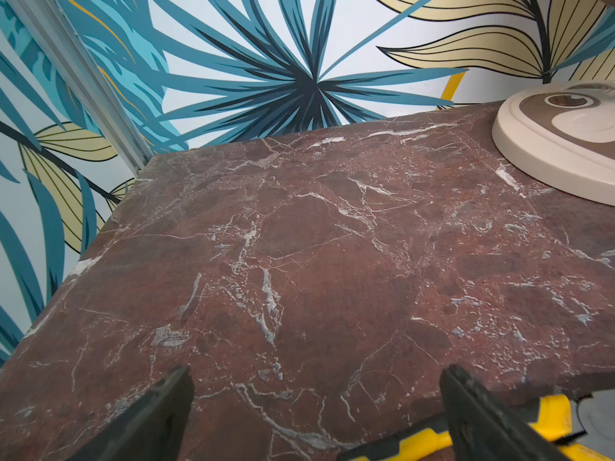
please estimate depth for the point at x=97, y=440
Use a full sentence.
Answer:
The camera is separated from the point at x=97, y=440 by 6.4 cm.
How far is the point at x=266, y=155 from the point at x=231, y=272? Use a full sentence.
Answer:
The distance separating the point at x=266, y=155 and the point at x=231, y=272 is roughly 18.8 cm.
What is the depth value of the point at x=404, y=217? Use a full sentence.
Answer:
The estimated depth of the point at x=404, y=217 from the camera is 25.1 cm.
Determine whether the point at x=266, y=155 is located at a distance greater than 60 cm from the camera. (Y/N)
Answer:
N
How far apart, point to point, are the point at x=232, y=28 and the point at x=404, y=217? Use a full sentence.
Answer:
The actual distance between the point at x=232, y=28 and the point at x=404, y=217 is close to 32.0 cm.
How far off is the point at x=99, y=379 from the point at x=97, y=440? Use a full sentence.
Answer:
The actual distance between the point at x=97, y=440 and the point at x=99, y=379 is close to 18.0 cm.
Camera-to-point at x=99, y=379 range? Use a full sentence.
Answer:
The camera is separated from the point at x=99, y=379 by 19.8 cm.
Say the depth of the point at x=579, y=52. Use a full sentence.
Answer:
The point at x=579, y=52 sits 35.5 cm from the camera.
